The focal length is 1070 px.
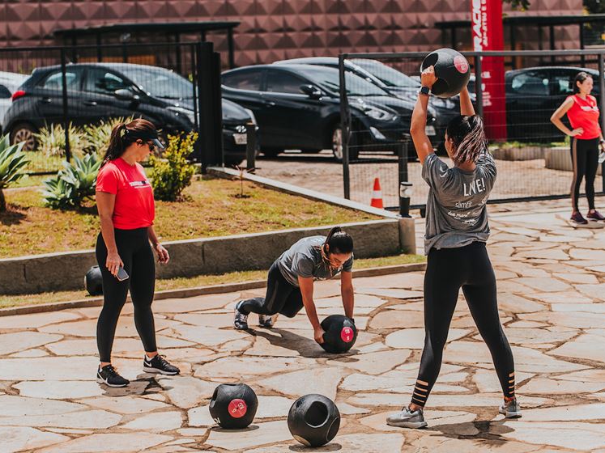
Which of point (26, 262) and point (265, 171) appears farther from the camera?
point (265, 171)

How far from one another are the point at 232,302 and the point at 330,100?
8.75m

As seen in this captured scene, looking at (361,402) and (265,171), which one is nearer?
(361,402)

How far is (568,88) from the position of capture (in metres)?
18.5

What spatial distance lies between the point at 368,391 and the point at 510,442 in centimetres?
149

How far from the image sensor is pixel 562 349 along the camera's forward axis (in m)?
7.73

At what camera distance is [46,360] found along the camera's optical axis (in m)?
7.77

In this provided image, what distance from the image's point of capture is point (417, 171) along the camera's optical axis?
53.7 ft

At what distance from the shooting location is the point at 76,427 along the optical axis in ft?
20.4

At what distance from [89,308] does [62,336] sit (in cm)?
107

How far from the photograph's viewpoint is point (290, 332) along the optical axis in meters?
8.55

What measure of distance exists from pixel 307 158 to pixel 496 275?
9320 millimetres

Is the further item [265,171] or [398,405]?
[265,171]

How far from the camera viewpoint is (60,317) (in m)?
9.25

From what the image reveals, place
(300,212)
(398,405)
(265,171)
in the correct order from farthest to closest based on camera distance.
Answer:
(265,171)
(300,212)
(398,405)

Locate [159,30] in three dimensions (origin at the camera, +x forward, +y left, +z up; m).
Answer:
(29.44, 3.94, 5.40)

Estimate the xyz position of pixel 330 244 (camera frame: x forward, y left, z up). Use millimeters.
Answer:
(7353, -189, -125)

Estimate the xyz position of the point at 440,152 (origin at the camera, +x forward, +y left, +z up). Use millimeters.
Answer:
(17814, -2286, 1230)

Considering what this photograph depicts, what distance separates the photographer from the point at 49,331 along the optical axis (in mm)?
8712

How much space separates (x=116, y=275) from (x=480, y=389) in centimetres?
246

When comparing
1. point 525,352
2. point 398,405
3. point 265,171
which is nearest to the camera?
point 398,405

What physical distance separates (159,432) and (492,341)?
1.94 m

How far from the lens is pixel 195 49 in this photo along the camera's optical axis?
48.1 ft
